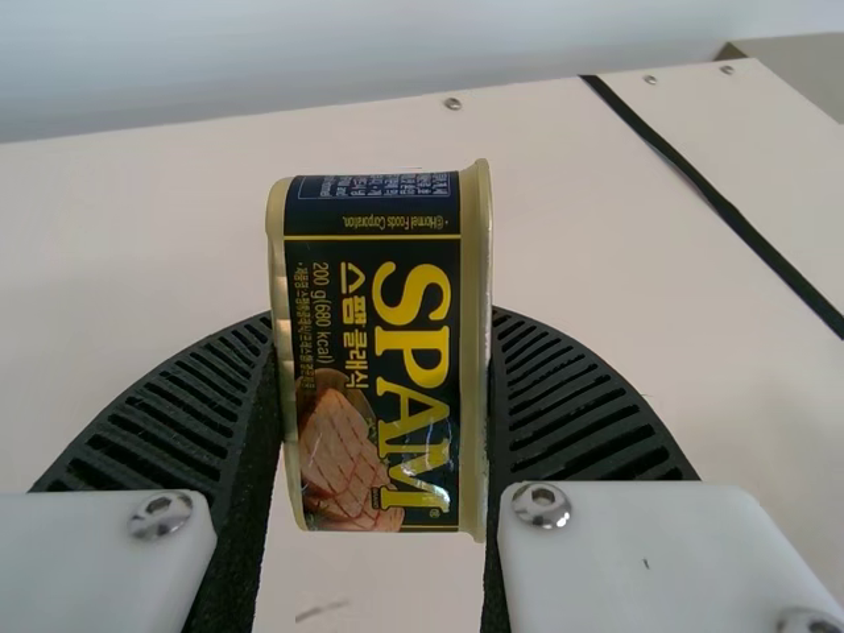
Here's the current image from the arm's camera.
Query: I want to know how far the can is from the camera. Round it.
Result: ~4 in
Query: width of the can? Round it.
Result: ~2 in
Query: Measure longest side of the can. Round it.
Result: ~3 in
